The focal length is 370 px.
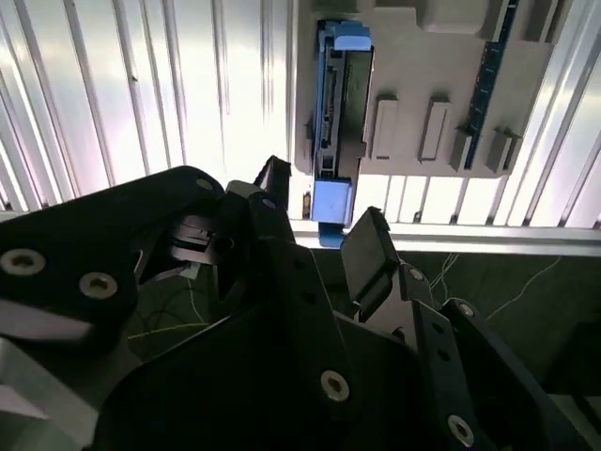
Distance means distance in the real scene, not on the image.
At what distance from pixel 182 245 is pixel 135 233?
1.02 inches

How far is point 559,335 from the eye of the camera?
5.560 feet

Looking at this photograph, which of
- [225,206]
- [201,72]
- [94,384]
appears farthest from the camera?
[201,72]

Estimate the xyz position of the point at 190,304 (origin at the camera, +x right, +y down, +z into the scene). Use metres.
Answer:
(-0.462, 0.348, 1.574)

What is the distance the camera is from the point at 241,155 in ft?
1.20

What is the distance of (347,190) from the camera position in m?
0.21

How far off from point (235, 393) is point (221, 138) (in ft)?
1.04

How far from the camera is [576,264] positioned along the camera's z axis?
148.0cm

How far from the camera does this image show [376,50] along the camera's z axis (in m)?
0.30

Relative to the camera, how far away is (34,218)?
2.80 inches

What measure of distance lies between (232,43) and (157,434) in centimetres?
31.8

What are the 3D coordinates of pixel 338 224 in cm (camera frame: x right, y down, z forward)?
(2.3, 0.1, 22.1)

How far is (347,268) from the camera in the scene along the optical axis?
0.15 meters

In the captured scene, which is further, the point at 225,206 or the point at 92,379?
the point at 225,206

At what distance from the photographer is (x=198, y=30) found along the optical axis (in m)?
0.31

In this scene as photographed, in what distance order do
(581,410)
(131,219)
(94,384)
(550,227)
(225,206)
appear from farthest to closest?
(581,410)
(550,227)
(225,206)
(131,219)
(94,384)

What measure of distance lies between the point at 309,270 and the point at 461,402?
0.142 ft

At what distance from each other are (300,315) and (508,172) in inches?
13.07

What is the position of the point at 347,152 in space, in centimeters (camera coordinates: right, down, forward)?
(2.6, -3.7, 19.9)

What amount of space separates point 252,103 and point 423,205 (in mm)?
204

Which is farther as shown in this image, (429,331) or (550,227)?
(550,227)

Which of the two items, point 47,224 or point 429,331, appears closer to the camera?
point 47,224

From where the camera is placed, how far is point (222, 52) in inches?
12.44
